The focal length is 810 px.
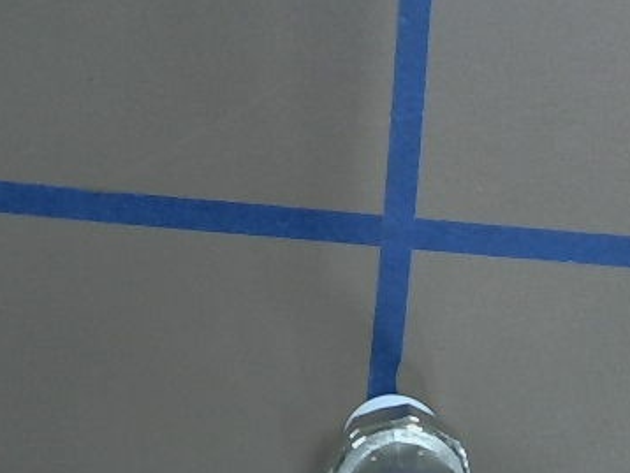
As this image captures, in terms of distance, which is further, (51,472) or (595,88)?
(51,472)

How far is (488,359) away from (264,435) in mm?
76

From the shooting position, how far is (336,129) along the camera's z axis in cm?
25.3

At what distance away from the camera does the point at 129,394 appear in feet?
0.869

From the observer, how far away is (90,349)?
264 millimetres

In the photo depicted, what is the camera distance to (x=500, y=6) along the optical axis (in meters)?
0.246

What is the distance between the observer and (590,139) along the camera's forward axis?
9.78 inches

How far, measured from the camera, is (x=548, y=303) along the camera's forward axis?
0.833 ft

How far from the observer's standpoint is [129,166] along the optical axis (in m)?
0.258

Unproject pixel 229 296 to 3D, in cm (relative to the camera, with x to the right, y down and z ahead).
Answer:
(-2.7, 1.9, 26.0)

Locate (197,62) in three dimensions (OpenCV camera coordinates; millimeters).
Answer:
(-36, -54, 253)

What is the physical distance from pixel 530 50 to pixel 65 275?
6.36 inches

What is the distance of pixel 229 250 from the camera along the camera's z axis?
0.848 feet

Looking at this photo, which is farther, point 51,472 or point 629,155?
point 51,472

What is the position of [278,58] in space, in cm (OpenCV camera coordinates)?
(-1.1, -5.5, 25.2)

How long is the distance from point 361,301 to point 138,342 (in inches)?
2.86

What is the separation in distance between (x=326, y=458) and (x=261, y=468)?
0.022 m

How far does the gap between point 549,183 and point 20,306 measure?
6.78 inches

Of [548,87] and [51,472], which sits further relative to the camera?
[51,472]

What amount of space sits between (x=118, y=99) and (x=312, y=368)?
10.4cm

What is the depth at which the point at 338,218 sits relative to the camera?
25.5 cm
